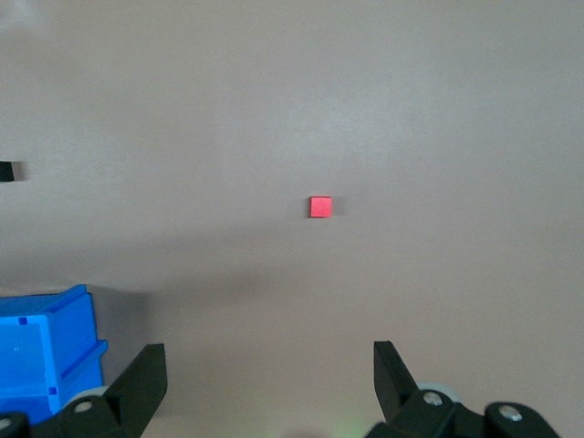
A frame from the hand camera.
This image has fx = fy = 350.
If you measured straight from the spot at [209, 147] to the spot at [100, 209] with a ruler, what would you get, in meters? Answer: 0.236
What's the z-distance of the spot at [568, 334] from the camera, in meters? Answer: 0.674
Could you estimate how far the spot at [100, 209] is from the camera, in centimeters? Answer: 65.4
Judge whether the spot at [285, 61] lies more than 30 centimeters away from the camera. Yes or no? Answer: Yes.
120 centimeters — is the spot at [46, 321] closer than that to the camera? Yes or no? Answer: Yes.
